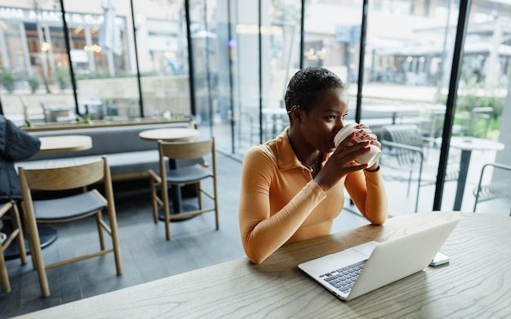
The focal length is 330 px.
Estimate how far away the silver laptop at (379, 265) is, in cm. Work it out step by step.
Edge pixels: (301, 270), (459, 219)
Actual size ≈ 39.7 cm
Apparent size = √((459 − 301)² + (270 − 219)²) = 166 px
Distance = focal length × actual size ÷ apparent size = 330 × 39.7 ÷ 166 = 78.9 cm
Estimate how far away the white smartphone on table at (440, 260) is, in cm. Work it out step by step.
Edge pixels: (430, 262), (449, 262)
Actual size ≈ 5.5 cm
Apparent size = 449 − 430 = 19 px
Distance = focal length × actual size ÷ apparent size = 330 × 5.5 ÷ 19 = 95.5 cm
